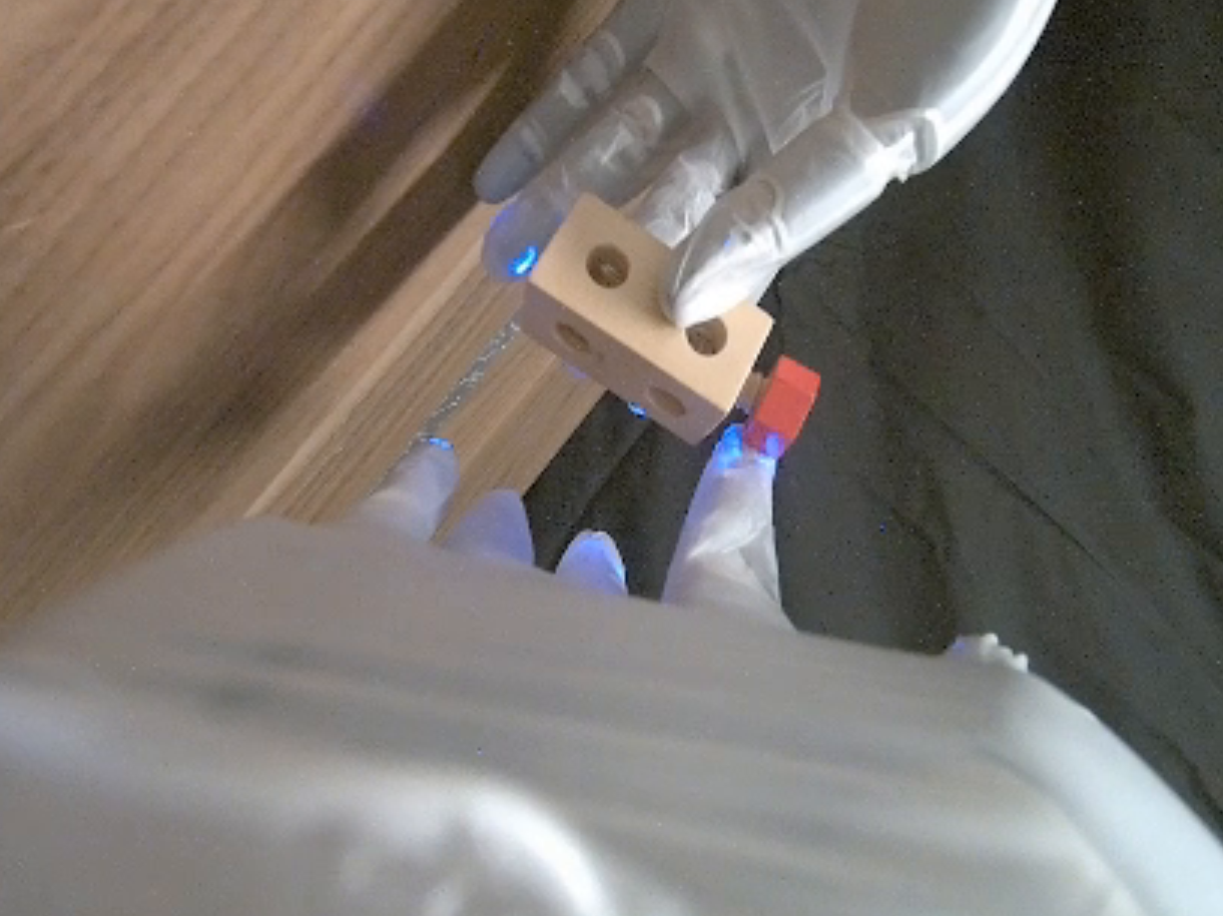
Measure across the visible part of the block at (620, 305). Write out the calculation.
True size ≈ 6.5 cm
Endpoints: (542, 252), (741, 388)
Apparent size = √((741 - 542)² + (388 - 252)²) = 241 px
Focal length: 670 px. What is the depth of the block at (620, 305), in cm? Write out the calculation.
Depth = focal length · true size / apparent size = 670 · 6.5 / 241 = 18.1 cm
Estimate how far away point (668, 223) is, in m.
0.211
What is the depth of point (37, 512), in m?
0.193
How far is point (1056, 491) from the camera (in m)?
0.631
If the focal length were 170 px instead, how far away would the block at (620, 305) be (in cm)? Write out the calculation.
Depth = focal length · true size / apparent size = 170 · 6.5 / 241 = 4.6 cm
